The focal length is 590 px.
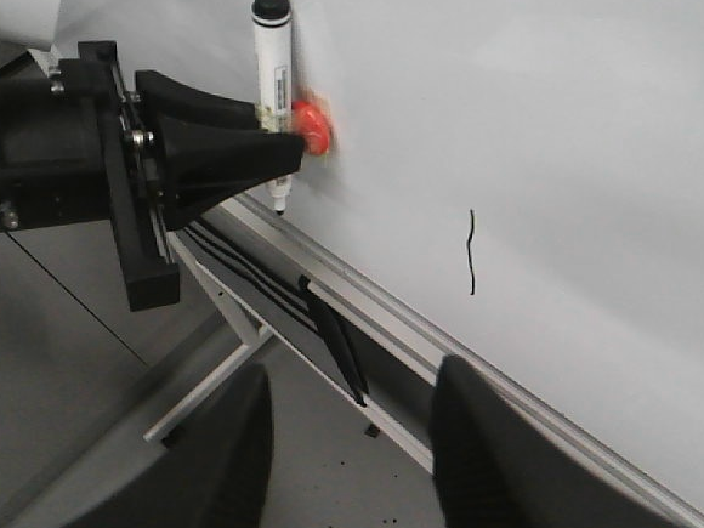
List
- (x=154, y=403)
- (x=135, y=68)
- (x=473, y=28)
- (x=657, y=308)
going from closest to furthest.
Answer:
(x=473, y=28) → (x=657, y=308) → (x=135, y=68) → (x=154, y=403)

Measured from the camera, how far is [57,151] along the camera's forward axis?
0.232m

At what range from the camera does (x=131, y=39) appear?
0.429m

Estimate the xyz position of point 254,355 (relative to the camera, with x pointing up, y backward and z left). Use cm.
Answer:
(-21.0, -138.2, 22.5)

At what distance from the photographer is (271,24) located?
24.4cm

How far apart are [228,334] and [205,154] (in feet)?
3.955

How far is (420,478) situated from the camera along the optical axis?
116.9 centimetres

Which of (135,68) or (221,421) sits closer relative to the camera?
(221,421)

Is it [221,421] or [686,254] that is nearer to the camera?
[221,421]

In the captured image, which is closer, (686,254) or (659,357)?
(686,254)

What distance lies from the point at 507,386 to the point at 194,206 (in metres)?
0.209

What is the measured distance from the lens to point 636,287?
212 millimetres

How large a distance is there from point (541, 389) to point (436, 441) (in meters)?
0.231

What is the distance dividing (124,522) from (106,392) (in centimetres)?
133.7

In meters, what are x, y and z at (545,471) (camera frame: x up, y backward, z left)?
(-0.026, -0.076, -0.024)

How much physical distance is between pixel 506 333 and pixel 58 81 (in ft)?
0.777

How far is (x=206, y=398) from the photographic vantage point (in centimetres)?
132.7

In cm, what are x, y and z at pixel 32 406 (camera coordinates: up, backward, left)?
(-27.4, -117.5, 61.9)

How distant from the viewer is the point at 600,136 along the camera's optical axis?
0.583 ft

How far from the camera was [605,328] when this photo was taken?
243 millimetres

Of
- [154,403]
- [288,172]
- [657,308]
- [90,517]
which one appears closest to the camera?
[90,517]

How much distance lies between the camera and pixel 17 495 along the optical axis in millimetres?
1279

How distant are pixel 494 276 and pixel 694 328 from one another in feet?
0.299
